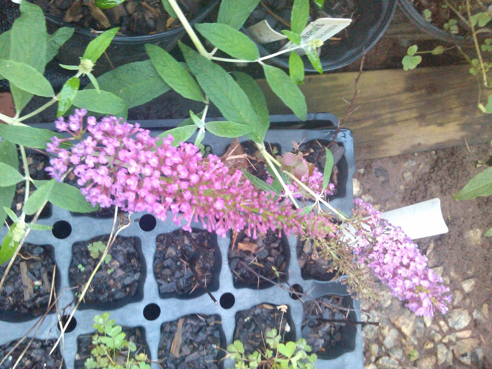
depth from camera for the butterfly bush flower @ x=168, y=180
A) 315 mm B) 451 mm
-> A
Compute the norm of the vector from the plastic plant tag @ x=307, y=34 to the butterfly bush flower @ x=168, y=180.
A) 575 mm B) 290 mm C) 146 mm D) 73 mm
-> C
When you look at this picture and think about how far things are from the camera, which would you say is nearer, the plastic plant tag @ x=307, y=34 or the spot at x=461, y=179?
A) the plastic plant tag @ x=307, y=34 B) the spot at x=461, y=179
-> A
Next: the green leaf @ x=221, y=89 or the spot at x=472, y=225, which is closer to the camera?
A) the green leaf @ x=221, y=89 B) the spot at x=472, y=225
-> A
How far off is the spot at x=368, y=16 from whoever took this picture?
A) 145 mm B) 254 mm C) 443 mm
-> C
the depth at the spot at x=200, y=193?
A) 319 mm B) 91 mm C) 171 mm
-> A
